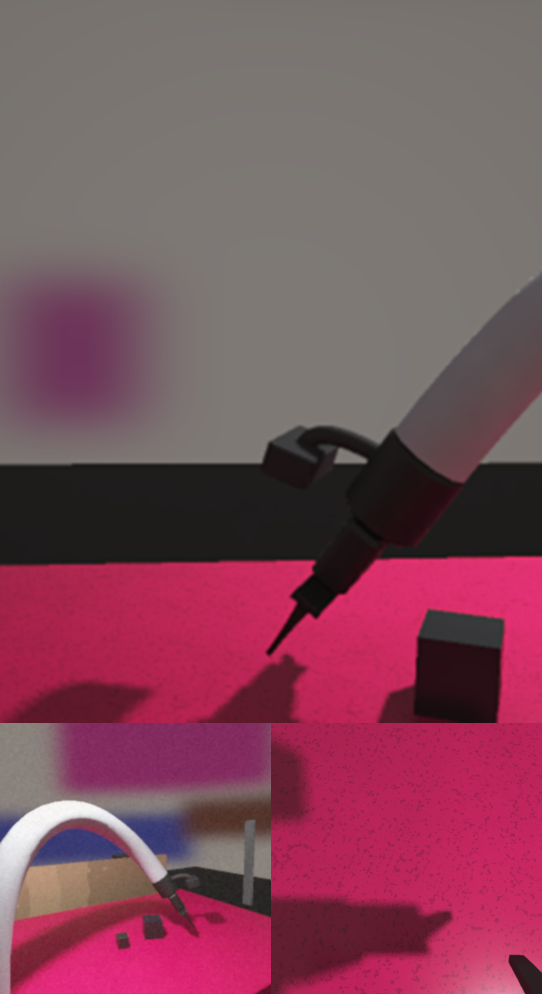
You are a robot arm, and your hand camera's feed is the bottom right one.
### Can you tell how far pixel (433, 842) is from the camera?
6.3 inches

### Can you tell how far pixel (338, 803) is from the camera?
6.6 inches

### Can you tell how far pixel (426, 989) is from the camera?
5.2 inches

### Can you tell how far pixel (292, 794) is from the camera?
6.7 inches

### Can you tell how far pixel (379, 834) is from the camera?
6.4 inches

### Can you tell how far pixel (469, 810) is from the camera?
6.6 inches

